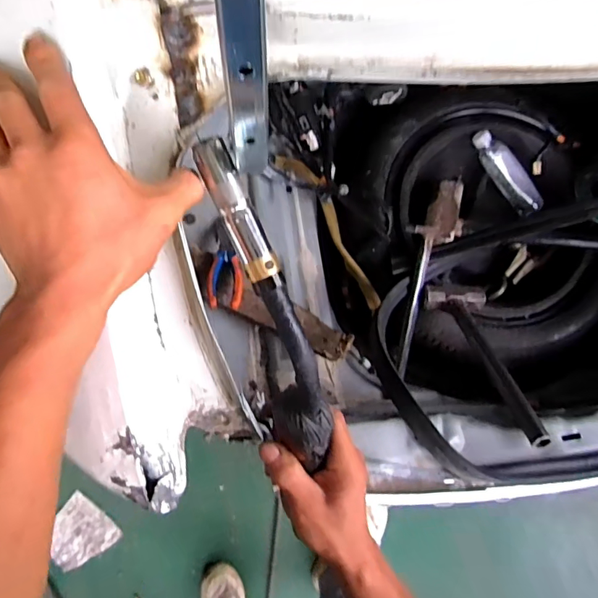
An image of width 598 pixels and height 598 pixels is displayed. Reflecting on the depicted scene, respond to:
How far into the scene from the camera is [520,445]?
2.035ft

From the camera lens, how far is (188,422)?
0.359m

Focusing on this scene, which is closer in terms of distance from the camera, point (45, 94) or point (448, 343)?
point (45, 94)

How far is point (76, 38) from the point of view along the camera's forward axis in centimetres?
30.0

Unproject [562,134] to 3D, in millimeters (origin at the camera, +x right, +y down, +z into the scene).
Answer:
(501, -313, 911)

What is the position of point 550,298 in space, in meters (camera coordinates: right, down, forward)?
(0.464, -0.001, 0.886)

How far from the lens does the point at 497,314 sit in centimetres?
87.8

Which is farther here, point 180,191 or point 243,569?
point 243,569

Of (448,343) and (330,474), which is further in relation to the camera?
(448,343)

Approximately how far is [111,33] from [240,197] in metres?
0.132

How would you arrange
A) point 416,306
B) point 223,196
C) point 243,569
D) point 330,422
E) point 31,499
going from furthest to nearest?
point 243,569 → point 416,306 → point 330,422 → point 223,196 → point 31,499

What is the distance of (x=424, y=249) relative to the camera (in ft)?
2.666

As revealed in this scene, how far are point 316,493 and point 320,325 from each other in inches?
17.14

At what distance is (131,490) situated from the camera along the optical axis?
0.297m

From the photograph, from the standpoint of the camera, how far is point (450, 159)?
97.1 cm

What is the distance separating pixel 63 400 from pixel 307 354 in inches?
6.09

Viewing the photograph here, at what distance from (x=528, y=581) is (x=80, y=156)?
5.072 feet

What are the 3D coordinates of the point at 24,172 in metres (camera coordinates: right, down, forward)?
(-0.145, -0.067, 0.253)

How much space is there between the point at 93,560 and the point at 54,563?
9.2 cm

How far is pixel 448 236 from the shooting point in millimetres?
886

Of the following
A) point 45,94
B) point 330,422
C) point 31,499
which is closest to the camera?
point 31,499

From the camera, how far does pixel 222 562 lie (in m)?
1.234

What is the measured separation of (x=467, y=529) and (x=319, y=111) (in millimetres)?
1144
